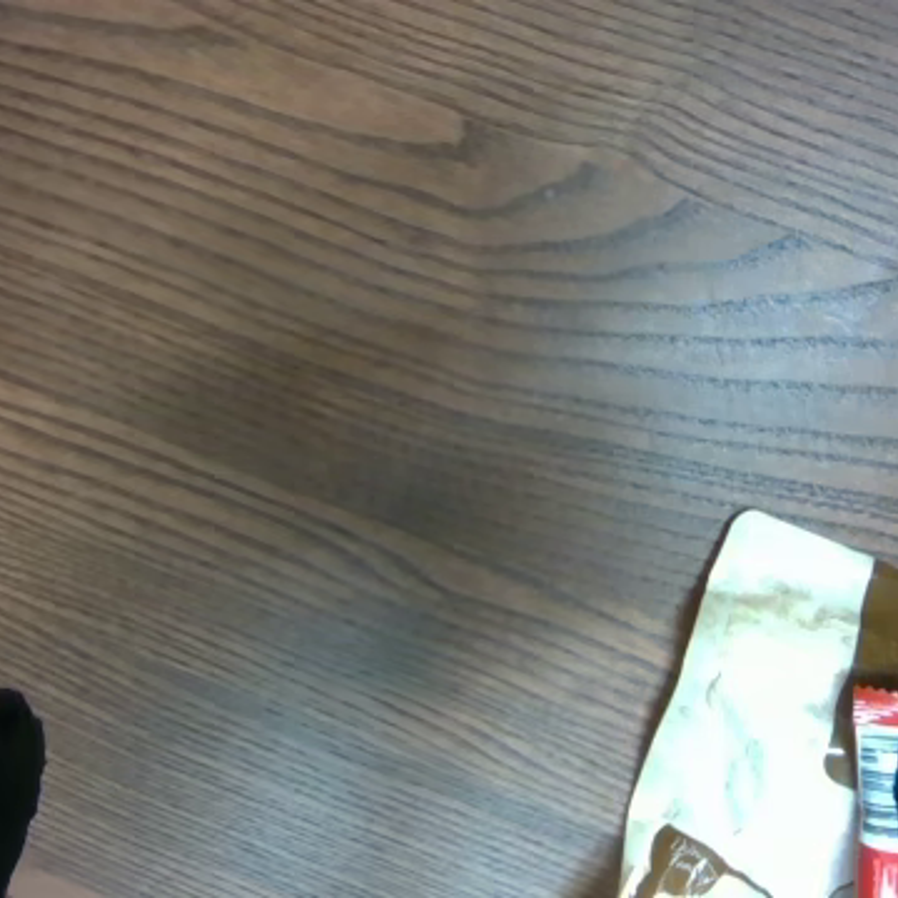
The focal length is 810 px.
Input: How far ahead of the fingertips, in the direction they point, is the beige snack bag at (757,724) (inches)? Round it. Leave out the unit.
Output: 4
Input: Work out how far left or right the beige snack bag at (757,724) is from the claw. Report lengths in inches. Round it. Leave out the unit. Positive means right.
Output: 4
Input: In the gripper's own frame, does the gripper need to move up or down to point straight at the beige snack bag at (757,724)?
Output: down
